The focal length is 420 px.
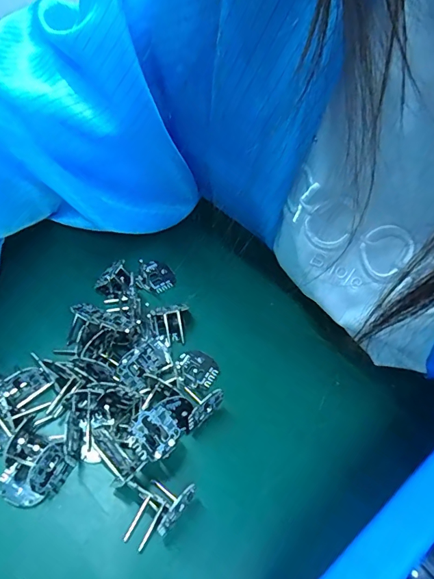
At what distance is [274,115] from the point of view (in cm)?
20.5

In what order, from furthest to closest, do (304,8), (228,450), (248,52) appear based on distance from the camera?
(228,450) > (248,52) > (304,8)

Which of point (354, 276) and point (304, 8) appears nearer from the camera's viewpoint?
point (304, 8)

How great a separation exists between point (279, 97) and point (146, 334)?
147mm

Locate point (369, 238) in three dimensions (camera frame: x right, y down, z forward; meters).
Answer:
(0.078, -0.026, 0.216)

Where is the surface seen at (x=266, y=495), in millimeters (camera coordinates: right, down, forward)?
(24, 98, 202)

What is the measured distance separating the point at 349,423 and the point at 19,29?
29.7 centimetres

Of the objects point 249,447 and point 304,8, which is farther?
point 249,447

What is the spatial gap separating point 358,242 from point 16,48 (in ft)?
0.74

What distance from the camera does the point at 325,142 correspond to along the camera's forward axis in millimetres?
196

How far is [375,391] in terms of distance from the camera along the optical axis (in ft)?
0.75

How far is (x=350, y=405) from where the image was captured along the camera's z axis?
22.8 centimetres

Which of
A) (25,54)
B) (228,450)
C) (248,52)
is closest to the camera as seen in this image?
(248,52)

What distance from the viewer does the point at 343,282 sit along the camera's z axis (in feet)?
0.76

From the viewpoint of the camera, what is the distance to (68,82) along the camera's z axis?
0.23m

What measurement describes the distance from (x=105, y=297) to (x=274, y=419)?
12.7 centimetres

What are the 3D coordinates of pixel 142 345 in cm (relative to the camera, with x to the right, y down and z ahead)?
(-4.3, 3.2, 24.6)

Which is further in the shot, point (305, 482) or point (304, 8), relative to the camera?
point (305, 482)

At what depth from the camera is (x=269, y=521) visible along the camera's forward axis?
19.4cm

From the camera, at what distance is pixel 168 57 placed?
0.712 ft

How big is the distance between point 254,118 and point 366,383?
6.04 inches

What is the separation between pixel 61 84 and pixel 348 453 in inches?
9.70

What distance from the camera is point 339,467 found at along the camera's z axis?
20.8cm
